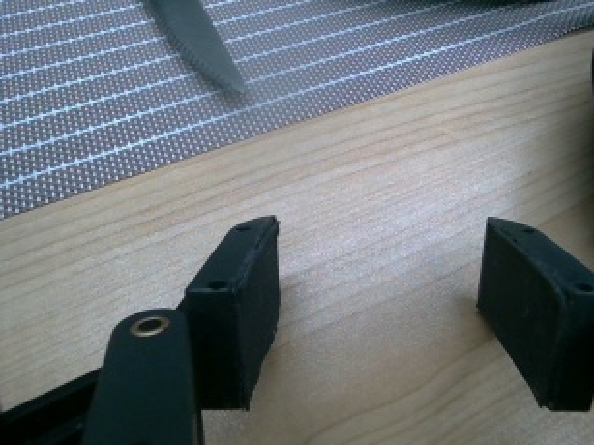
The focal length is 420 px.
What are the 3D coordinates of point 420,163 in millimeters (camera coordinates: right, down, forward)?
(39, -18, 128)

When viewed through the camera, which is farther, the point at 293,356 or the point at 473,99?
the point at 473,99

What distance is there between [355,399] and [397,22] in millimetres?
143

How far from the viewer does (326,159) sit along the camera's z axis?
131mm

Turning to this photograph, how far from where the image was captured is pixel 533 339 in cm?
7.0

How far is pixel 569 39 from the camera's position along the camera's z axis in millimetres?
156

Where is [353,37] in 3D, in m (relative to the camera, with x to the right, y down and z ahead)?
(0.022, -0.072, 0.161)

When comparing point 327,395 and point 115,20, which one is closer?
point 327,395

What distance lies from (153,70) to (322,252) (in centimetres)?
9.5

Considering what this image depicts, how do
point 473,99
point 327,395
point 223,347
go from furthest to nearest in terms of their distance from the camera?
1. point 473,99
2. point 327,395
3. point 223,347

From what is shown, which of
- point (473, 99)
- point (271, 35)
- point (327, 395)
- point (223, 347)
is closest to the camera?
point (223, 347)

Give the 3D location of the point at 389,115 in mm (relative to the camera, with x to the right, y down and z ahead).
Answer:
(32, -36, 139)

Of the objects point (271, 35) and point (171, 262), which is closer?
point (171, 262)

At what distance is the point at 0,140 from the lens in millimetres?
143

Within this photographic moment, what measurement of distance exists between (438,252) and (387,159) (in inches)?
1.36

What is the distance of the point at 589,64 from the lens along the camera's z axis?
14.8 cm

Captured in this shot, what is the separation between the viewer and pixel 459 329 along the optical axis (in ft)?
0.33

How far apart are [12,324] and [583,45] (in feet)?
0.69

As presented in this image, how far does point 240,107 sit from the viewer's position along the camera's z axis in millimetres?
144

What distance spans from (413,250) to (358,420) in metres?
0.05

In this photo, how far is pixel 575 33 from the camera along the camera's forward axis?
157 mm

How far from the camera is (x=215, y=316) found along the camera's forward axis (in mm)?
69
